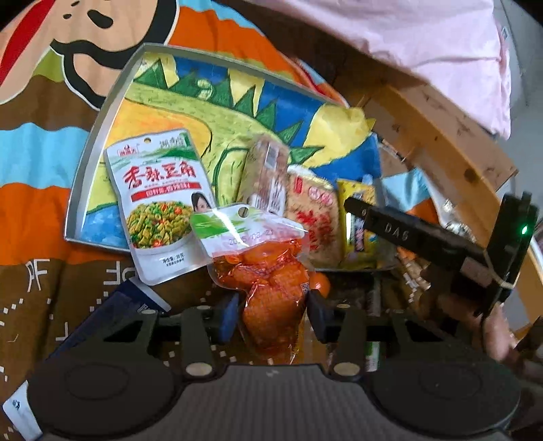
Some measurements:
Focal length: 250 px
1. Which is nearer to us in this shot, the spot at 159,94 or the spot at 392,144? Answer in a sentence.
From the camera's viewpoint, the closer of the spot at 159,94 and the spot at 392,144 is the spot at 159,94.
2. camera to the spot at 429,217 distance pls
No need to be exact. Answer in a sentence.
The distance between the lens and the spot at 429,217 is 32 cm.
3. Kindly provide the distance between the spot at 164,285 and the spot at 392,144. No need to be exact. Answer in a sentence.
The spot at 164,285 and the spot at 392,144 sit about 51 cm from each other.
